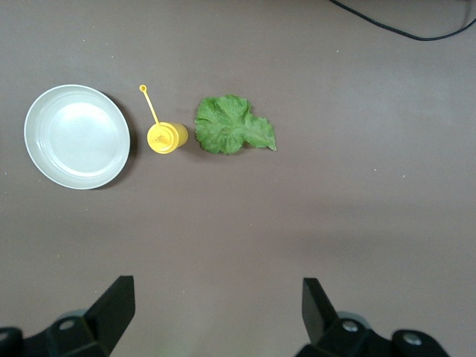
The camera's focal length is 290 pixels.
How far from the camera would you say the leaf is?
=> Estimated at 563 millimetres.
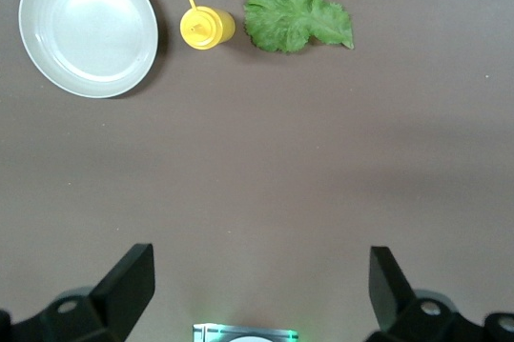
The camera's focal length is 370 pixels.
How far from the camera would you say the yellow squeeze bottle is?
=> Estimated at 403 millimetres.
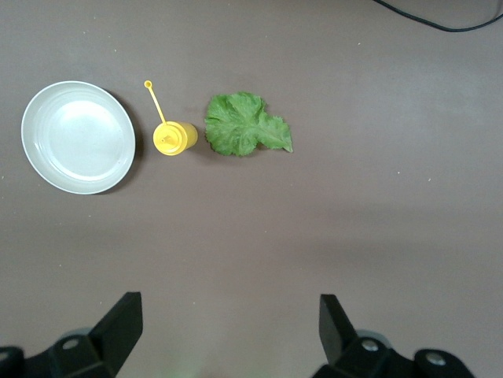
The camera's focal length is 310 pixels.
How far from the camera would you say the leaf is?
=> Estimated at 552 millimetres.
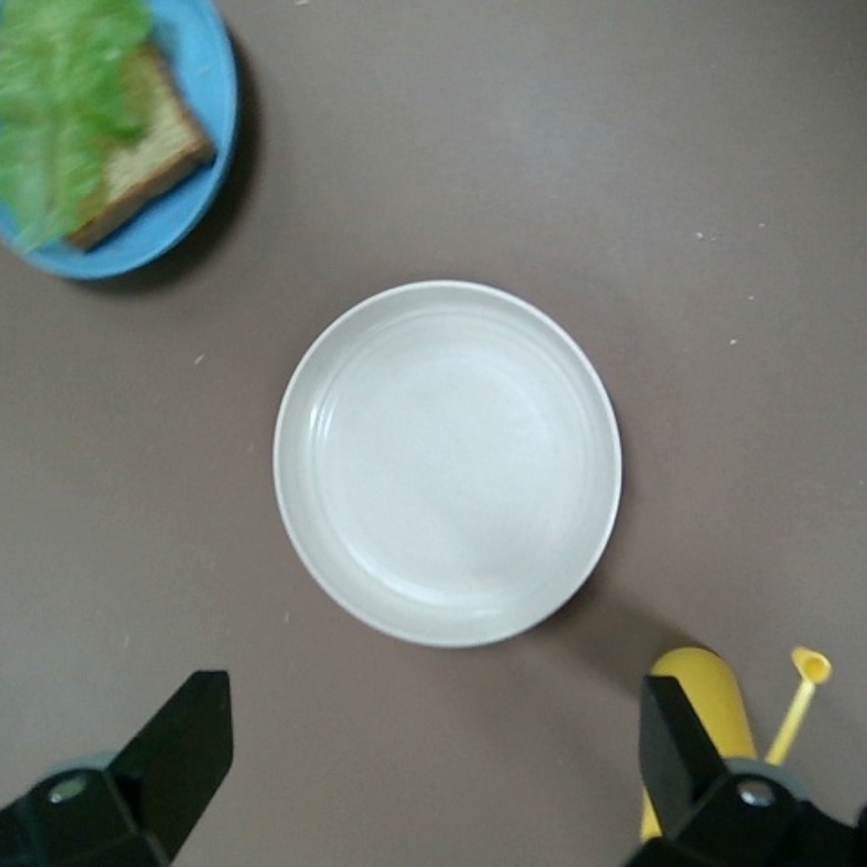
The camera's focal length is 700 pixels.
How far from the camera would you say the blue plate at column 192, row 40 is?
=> Estimated at 416 millimetres.
